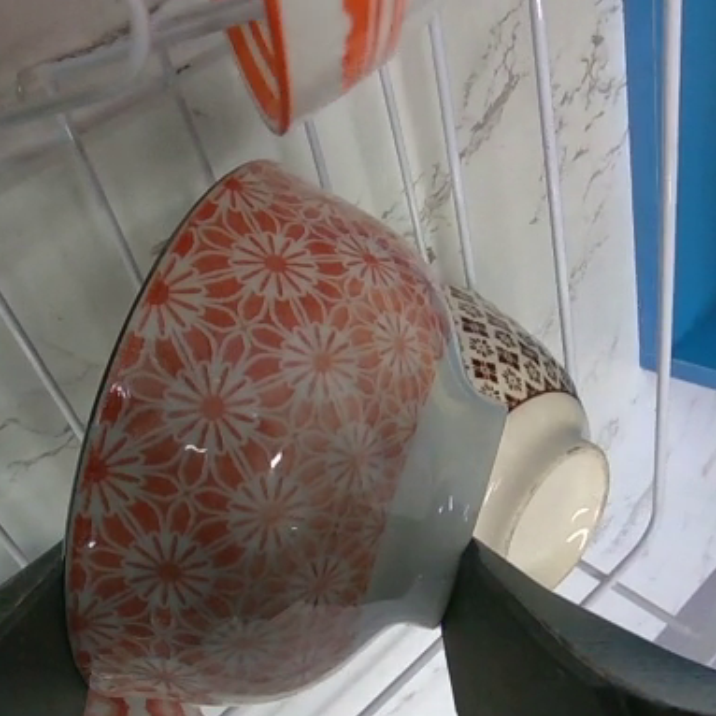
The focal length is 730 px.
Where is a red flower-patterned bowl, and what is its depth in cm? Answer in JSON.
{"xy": [292, 442], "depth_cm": 10.9}
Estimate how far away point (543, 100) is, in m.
0.265
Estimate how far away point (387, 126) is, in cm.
23.0
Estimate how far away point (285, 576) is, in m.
0.112
